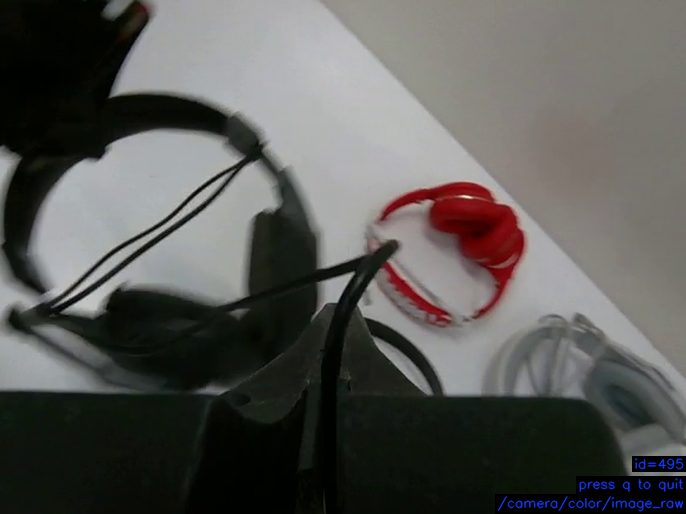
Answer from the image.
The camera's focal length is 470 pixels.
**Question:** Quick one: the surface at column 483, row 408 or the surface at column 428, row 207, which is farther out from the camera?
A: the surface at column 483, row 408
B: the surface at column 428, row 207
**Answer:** B

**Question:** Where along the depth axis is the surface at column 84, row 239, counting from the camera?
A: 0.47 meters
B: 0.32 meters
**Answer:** A

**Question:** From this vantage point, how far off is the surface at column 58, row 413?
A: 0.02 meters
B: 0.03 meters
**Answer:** B

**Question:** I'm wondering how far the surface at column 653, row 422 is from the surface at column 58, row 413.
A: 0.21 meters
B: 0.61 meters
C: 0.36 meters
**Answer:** B

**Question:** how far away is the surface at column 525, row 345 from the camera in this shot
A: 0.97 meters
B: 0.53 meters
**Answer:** B

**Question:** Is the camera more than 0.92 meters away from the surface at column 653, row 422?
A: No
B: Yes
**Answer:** A

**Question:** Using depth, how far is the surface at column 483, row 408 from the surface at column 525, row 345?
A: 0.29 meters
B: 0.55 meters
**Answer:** B

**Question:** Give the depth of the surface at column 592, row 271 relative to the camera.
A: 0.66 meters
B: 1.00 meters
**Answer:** A

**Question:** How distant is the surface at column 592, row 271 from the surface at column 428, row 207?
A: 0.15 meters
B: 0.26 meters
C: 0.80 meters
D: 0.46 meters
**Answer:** B

